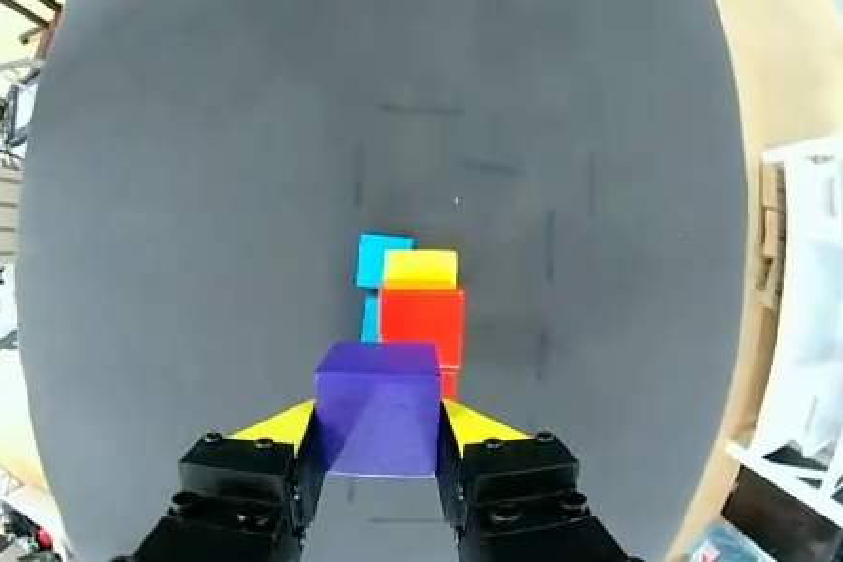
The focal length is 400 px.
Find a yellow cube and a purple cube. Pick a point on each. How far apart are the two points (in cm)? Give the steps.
Yellow cube: pixel (412, 268), depth ≈ 16.8 cm
Purple cube: pixel (374, 388), depth ≈ 10.4 cm
Gap across the image ≈ 3.3 cm
Depth gap = 16.8 − 10.4 = 6.4 cm
Straight-line distance = √(gap across the image² + depth gap²) = √(3.3² + 6.4²) = 7.2 cm
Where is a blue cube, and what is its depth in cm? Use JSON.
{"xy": [371, 259], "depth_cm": 22.5}
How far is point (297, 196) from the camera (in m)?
0.25
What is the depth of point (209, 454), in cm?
7.7
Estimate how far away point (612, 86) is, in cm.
24.9
